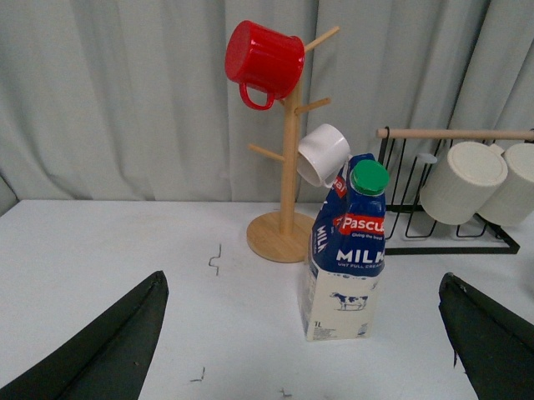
- Which word should not go in the gap of 'in real life, the green cap at <370, 177> is ___ than the red mug at <264, 62>', smaller or bigger?
- Bigger.
- Which direction should the cup at <323, 149> be nudged, right or left, to bring it sideways toward the small white mug at <511, 204> in the picture?
- Right.
- In image pixels, stepping by dx = x of the wooden mug tree at <279, 233> minus x of the small white mug at <511, 204> moves you which way, left or right?
- Left.
- Facing the camera, which way do I nudge the green cap at <370, 177> so it gets nearer the red mug at <264, 62>, my left or right?
- Right.
- Seen from the camera, in which direction would pushing the red mug at <264, 62> sideways never bring it nearer to the green cap at <370, 177>: left or right?
- Left.
